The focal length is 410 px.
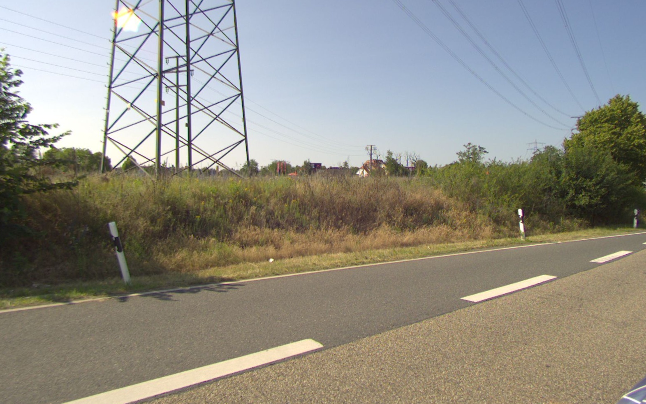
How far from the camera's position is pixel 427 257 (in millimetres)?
10321

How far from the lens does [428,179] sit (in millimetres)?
20594

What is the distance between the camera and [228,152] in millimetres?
26452

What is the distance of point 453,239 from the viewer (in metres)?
15.0

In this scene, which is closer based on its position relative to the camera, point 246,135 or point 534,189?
point 534,189

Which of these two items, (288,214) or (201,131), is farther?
(201,131)

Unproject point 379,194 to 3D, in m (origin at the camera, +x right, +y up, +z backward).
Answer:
(2.19, 0.29, -15.87)

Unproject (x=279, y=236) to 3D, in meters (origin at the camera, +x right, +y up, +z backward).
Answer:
(-1.24, -0.94, -11.63)

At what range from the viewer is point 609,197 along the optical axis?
71.1 feet

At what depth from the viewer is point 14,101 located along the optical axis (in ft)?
27.6

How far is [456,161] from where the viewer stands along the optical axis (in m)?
22.2

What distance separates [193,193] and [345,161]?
799 centimetres

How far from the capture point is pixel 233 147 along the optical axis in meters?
26.2

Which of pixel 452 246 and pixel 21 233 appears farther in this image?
pixel 452 246

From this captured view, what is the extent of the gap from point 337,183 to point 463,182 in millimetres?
7029

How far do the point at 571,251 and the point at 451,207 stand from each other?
6.31m

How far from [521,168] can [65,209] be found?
21.2m

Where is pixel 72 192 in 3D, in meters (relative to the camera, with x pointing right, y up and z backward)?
(-5.73, 0.21, -9.14)

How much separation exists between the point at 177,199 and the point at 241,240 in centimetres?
211

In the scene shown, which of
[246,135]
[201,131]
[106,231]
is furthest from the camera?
[201,131]

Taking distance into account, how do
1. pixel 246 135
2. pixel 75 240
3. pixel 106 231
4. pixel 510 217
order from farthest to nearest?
pixel 246 135
pixel 510 217
pixel 106 231
pixel 75 240

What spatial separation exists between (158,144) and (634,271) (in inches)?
761

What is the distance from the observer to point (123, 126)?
82.2 ft
